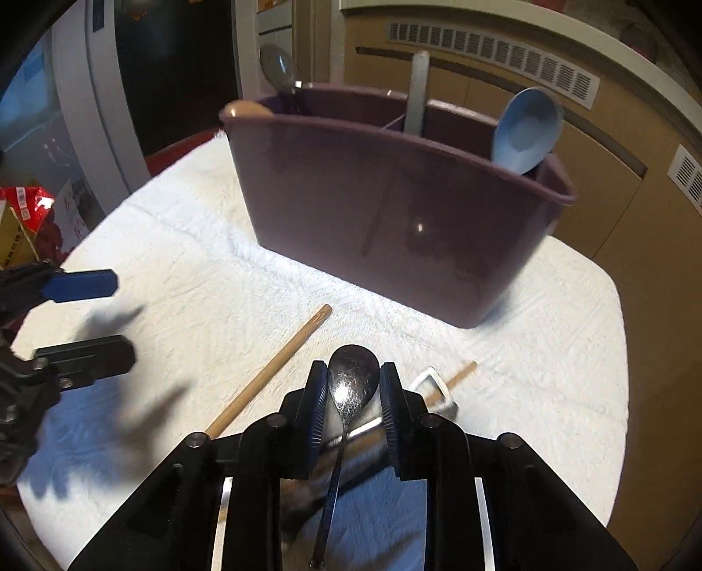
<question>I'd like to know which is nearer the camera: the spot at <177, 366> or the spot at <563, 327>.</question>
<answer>the spot at <177, 366></answer>
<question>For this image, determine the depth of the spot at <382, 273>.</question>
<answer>157 mm</answer>
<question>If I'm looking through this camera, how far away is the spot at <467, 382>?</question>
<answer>141 mm</answer>
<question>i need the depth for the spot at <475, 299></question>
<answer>137 mm</answer>
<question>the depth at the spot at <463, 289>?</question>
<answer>136 mm</answer>
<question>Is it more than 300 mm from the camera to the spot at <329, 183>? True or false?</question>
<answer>false</answer>
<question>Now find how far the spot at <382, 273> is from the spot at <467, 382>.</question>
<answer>81 mm</answer>
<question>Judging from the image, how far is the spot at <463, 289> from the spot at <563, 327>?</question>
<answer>111 mm</answer>
